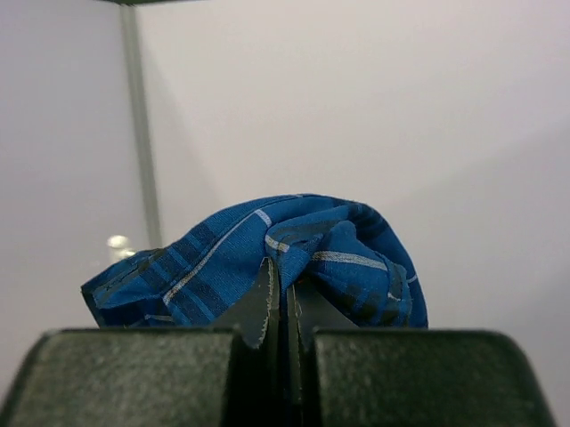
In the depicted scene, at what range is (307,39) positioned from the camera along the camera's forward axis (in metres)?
0.650

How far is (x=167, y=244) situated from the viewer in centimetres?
112.0

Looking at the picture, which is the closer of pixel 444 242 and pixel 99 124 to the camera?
pixel 444 242

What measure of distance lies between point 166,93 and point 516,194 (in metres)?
0.822

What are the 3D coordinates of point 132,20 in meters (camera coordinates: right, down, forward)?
(-0.398, -0.503, 0.879)

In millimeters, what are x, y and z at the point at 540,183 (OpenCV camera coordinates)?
(375, -50, 514)

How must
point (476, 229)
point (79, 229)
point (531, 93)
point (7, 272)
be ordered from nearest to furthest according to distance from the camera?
point (531, 93), point (476, 229), point (7, 272), point (79, 229)

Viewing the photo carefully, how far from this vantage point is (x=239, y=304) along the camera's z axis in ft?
0.302

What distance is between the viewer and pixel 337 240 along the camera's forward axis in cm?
13.2

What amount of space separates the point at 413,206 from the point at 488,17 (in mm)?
307

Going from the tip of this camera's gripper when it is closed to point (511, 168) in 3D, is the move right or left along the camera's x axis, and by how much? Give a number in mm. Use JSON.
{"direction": "right", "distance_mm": 343}

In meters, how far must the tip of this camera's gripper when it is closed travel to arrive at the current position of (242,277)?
0.020

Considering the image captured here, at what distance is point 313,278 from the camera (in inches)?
4.77

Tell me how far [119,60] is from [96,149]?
0.767 feet

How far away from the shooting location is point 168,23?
82.9 cm

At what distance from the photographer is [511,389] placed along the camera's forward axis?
30mm

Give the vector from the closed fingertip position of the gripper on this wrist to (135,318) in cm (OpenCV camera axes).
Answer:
(-6.7, 2.6, 0.7)

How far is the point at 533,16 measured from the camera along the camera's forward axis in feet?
1.524

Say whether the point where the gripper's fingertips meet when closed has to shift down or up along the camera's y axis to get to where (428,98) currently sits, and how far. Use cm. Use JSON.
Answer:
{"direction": "up", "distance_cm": 21.4}

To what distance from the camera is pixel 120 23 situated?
85.0 cm

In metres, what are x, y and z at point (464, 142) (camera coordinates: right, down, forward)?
(0.282, -0.120, 0.555)

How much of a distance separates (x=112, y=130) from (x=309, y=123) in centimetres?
53.8

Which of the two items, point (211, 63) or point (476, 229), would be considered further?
point (211, 63)

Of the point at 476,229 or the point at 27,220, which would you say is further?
the point at 27,220

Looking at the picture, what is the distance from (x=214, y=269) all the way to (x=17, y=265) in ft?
2.886

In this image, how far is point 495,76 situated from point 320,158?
12.90 inches

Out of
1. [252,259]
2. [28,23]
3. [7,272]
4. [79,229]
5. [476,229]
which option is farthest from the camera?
[79,229]
